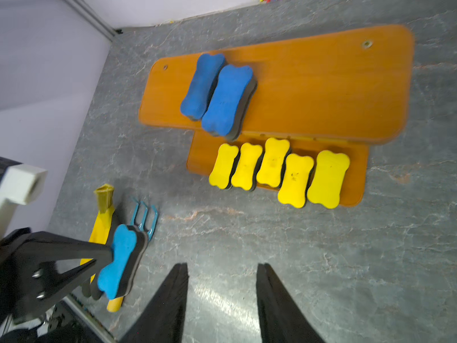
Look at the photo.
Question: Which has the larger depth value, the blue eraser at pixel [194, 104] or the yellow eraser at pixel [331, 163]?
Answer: the yellow eraser

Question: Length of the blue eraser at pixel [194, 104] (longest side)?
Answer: 0.070 metres

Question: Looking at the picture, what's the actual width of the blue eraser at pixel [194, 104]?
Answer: 0.028 metres

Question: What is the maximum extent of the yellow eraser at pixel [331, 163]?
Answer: 0.067 metres

